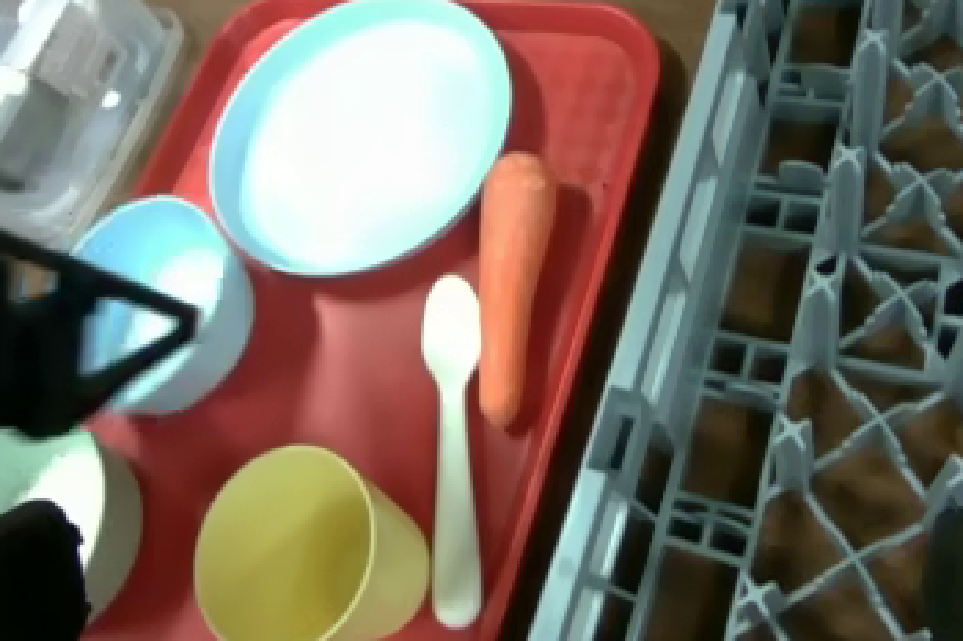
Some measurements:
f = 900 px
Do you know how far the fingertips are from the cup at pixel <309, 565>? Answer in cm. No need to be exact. That's about 31 centimetres.
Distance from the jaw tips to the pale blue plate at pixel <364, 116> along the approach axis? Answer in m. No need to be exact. Approx. 0.43 metres.
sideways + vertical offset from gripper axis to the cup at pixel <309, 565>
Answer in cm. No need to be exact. To center the cup at pixel <309, 565> on the tool axis, the gripper moves 8 centimetres to the left and 22 centimetres down.
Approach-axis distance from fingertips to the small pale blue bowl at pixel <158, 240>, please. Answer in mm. About 377 millimetres along the axis.
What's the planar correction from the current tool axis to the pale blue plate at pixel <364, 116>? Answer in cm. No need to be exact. The sideways and vertical offset from the gripper's axis to the pale blue plate at pixel <364, 116> is 8 centimetres to the left and 9 centimetres down.
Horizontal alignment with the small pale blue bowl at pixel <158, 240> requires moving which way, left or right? Left for the small pale blue bowl at pixel <158, 240>.
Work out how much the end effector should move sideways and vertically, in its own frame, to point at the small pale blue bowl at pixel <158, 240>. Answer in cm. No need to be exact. To line the gripper up with the small pale blue bowl at pixel <158, 240> in its own frame, it should move 19 centimetres to the left and 15 centimetres down.
